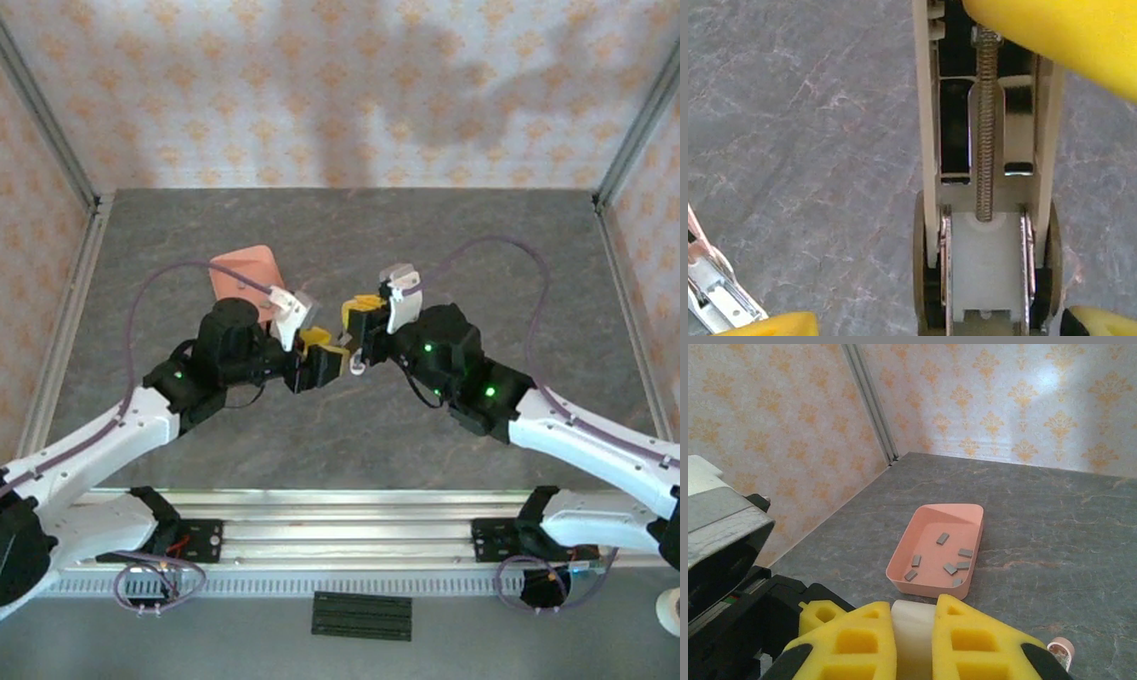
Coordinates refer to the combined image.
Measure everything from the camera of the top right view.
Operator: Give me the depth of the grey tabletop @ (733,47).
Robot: 0.420 m
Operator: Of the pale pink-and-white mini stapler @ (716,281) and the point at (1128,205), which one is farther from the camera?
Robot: the point at (1128,205)
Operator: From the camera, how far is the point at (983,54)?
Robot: 0.073 m
